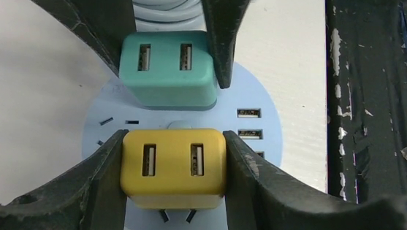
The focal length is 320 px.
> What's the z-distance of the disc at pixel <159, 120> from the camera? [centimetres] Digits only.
16.9
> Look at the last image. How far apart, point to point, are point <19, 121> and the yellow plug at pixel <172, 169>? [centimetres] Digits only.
13.3
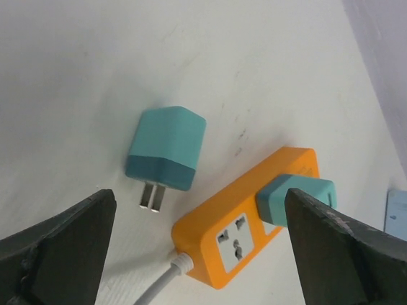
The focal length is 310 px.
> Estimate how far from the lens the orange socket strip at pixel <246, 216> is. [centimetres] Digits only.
23.5
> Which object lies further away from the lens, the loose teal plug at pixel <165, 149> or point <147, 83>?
point <147, 83>
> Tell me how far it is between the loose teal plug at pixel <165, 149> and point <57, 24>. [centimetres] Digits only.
8.8
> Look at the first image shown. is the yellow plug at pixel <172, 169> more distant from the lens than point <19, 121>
no
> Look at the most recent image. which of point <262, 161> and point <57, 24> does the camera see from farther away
point <262, 161>
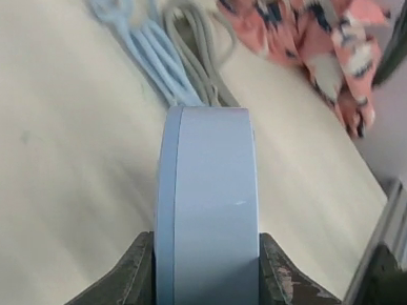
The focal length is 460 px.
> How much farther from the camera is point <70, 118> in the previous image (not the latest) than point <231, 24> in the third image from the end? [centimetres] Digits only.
6.8
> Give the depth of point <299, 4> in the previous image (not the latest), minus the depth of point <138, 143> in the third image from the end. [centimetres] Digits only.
20.4
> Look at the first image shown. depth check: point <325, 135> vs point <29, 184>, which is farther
point <325, 135>
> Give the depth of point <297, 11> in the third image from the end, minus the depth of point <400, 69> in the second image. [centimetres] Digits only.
-16.5
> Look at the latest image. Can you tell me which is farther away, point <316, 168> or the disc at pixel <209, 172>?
point <316, 168>
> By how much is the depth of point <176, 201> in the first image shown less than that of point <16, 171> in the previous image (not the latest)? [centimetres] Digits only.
3.6
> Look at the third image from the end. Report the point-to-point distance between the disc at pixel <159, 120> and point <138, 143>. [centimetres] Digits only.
5.2
